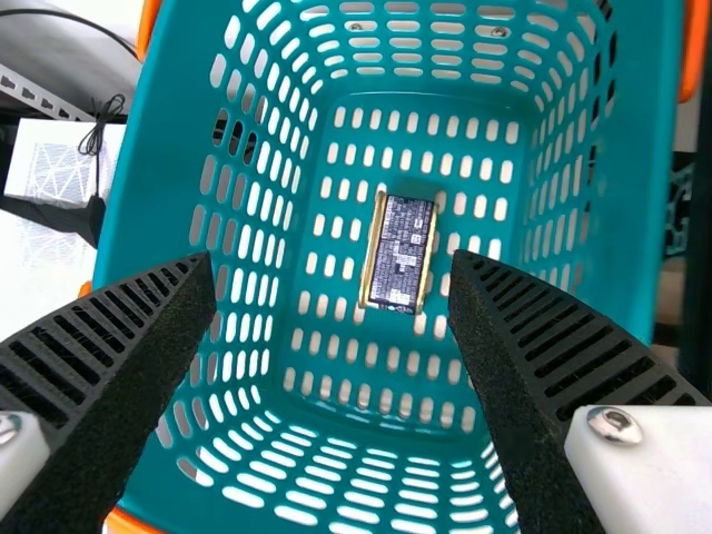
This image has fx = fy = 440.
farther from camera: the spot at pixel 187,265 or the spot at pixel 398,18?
The spot at pixel 398,18
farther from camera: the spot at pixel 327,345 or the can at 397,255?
The spot at pixel 327,345
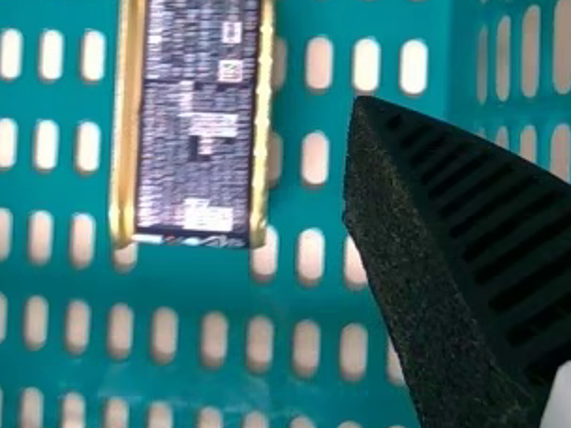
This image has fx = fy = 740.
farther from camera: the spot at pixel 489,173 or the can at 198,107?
The can at 198,107
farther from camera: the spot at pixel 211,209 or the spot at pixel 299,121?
The spot at pixel 299,121
